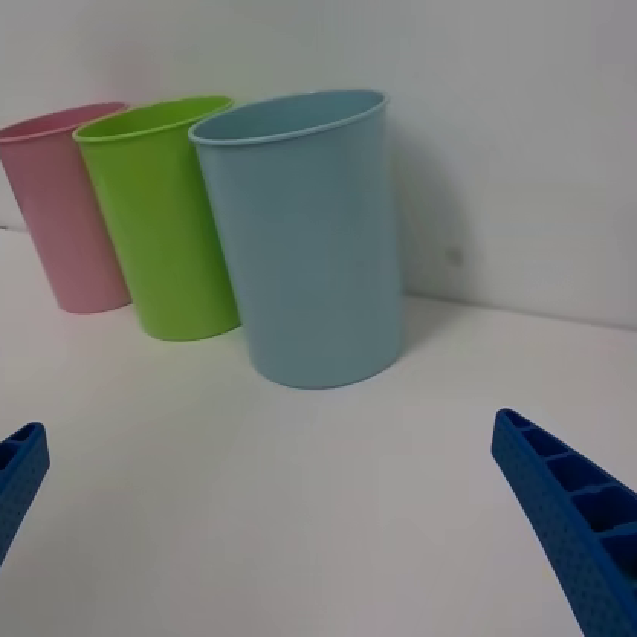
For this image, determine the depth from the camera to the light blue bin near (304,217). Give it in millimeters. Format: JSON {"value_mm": 450}
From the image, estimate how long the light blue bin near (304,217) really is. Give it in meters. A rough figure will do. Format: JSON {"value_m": 0.27}
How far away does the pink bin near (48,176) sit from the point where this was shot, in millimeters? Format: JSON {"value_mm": 658}
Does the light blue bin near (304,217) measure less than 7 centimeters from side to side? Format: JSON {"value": false}
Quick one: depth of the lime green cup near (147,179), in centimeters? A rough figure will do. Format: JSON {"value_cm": 55}
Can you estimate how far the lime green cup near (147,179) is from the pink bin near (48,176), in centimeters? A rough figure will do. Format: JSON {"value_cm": 17}
